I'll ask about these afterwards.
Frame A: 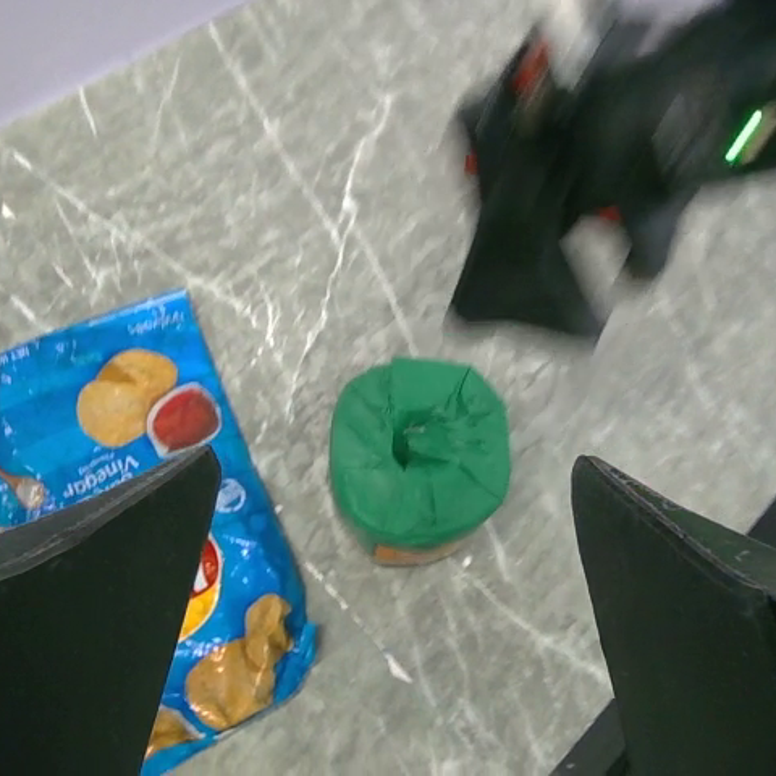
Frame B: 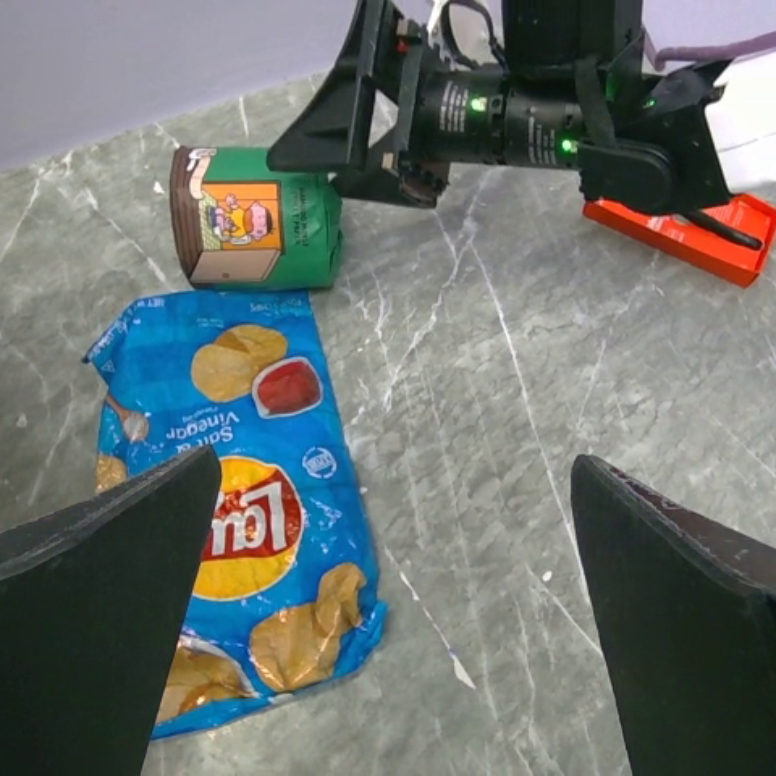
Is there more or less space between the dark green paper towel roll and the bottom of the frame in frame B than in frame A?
More
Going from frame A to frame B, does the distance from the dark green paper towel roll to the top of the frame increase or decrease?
Decrease
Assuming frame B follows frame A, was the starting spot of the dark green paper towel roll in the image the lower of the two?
Yes
